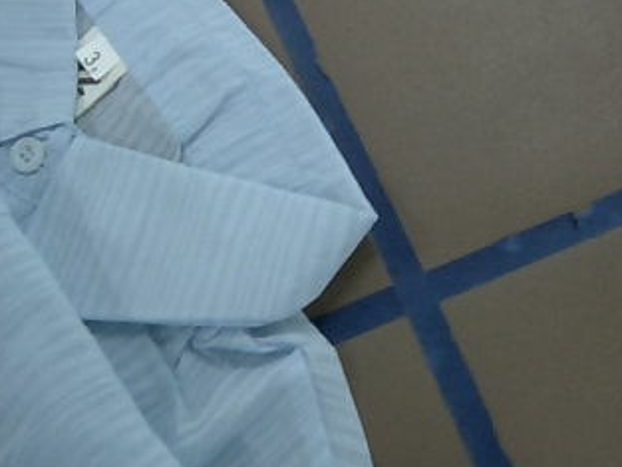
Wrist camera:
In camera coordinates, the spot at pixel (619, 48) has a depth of 0.28 m.
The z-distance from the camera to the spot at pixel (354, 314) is 0.27 m.
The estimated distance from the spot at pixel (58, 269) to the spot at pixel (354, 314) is 0.10 m.
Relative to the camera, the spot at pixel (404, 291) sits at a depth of 0.27 m.
